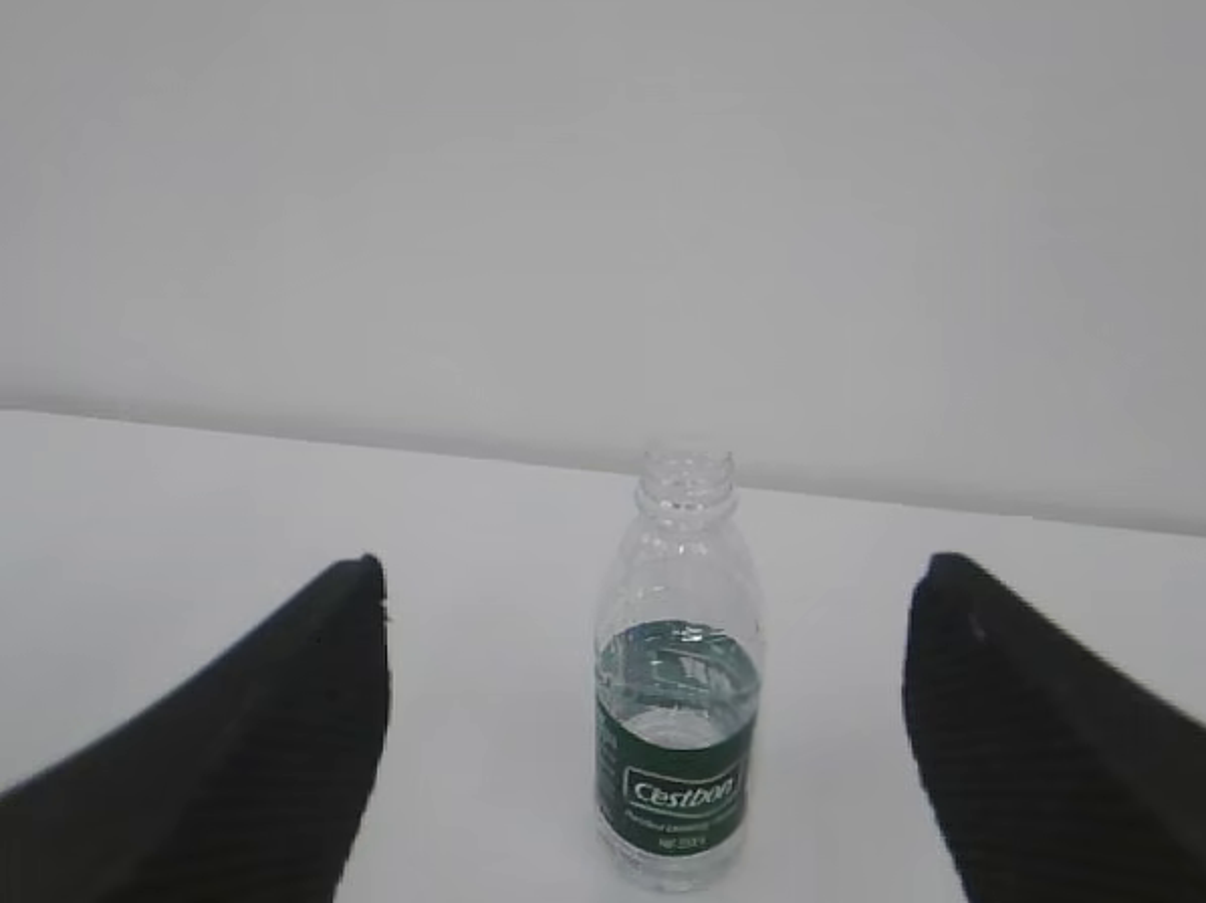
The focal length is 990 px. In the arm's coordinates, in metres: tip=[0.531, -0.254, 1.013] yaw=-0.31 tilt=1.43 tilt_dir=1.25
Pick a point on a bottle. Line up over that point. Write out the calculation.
Bottle: pixel (678, 740)
Going straight down, the gripper lands: below the image
Error right in the image ≈ 0.027 m
Error up in the image ≈ 0.121 m
Image right, in the arm's axes = (cos(yaw), sin(yaw)) = (cos(-0.31), sin(-0.31)) = (0.952, -0.305)
Image up, in the arm's axes = (-sin(yaw), cos(yaw)) = (0.305, 0.952)
Move = error right × image right + error up × image up = 0.027 × (0.952, -0.305) + 0.121 × (0.305, 0.952) = (0.063, 0.107) m
Target = tip + move = (0.531, -0.254) + (0.063, 0.107) = (0.594, -0.147) m
Length of the move = √(0.063² + 0.107²) = 0.124 m
Lined up before the move (within 0.02 m)? 0.124 ≥ 0.02, so no
